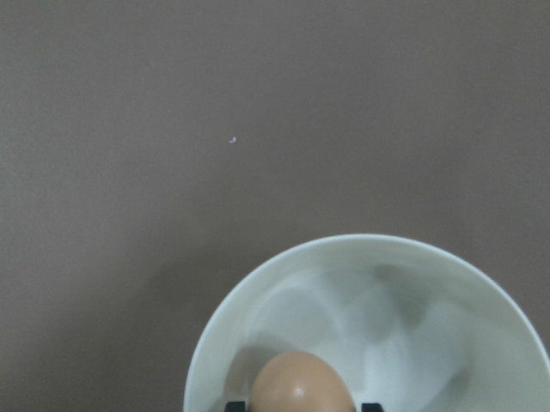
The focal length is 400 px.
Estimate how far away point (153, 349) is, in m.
0.179
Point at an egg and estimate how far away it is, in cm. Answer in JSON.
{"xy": [295, 382], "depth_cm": 14.7}
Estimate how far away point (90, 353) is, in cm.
18.1
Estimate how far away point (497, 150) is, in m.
0.172
